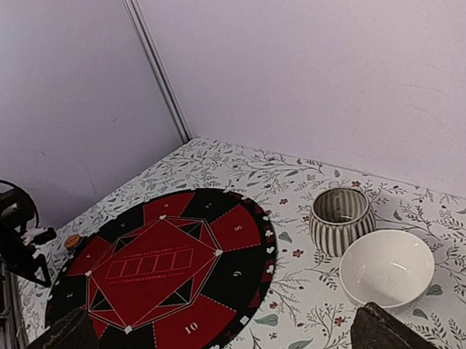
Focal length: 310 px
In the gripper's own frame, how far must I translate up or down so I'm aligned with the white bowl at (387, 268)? Down 175 mm.
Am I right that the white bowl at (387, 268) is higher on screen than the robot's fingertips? Yes.
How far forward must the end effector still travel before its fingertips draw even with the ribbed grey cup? Roughly 331 mm.
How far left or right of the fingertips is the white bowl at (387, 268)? Right 214 mm.
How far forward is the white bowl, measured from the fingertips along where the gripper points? Roughly 195 mm.
